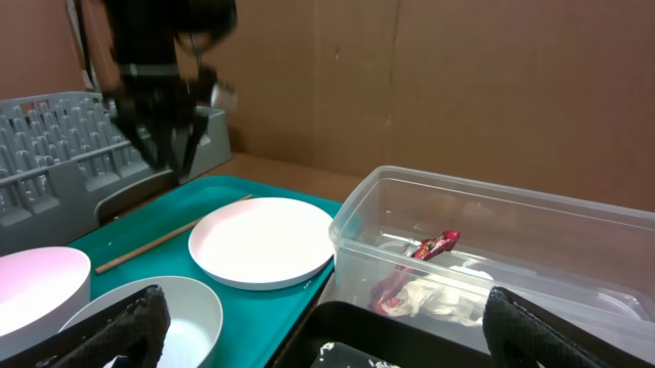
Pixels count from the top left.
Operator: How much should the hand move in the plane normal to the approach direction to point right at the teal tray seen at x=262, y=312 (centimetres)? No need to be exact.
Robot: 6 centimetres left, 18 centimetres down.
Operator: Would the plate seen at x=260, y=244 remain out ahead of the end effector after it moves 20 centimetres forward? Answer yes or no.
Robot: Yes.
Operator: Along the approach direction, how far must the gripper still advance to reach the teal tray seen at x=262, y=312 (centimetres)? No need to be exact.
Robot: 17 centimetres.
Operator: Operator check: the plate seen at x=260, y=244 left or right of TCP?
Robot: Left.
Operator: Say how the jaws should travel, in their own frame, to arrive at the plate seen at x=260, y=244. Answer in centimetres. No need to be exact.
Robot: 8 centimetres left, 18 centimetres down, 28 centimetres forward.
